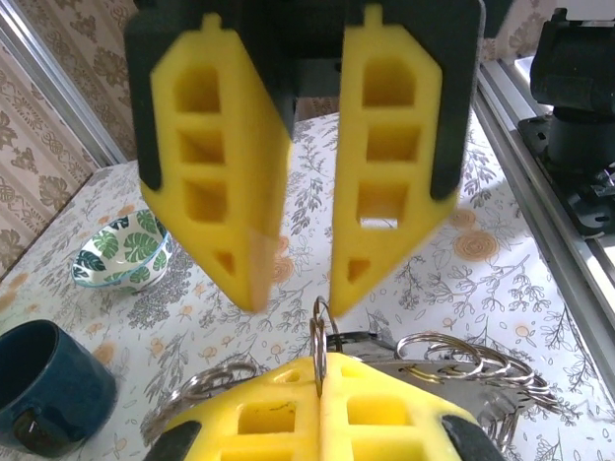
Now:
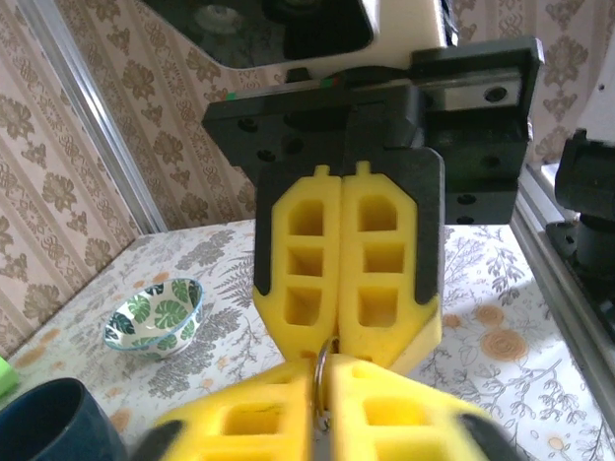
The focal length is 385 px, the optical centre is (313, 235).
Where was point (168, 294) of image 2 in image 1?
[134, 226]
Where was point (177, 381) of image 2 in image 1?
[157, 311]
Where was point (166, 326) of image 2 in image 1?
[137, 259]
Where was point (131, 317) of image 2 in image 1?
[99, 254]
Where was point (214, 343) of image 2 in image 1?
[189, 271]
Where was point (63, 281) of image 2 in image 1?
[21, 223]
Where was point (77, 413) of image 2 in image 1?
[54, 353]
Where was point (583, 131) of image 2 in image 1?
[563, 10]
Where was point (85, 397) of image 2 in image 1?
[60, 338]
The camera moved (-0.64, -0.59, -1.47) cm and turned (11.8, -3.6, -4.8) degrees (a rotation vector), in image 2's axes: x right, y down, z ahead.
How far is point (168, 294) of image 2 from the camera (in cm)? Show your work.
Same point in image 1: (134, 226)
Lens distortion: small
Without the rotation = (134, 226) rotated by (-11.8, 3.6, 4.8) degrees = (159, 291)
Disparity in x = 159 - 168 = -9 px, too small to triangulate
Depth: about 51.0 cm
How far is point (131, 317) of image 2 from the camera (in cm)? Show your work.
Same point in image 1: (99, 254)
Lens distortion: small
Without the rotation = (99, 254) rotated by (-11.8, 3.6, 4.8) degrees = (120, 316)
Disparity in x = 120 - 131 = -11 px
Pixels from centre = 120 - 313 = -193 px
Depth = (focal length * move right - pixels from centre * move ahead) / disparity = (385 * (-0.64) - (-193) * (-1.47)) / (-11) = (-246.4 - 283.71) / (-11) = -530.11 / (-11) = 48.2 cm
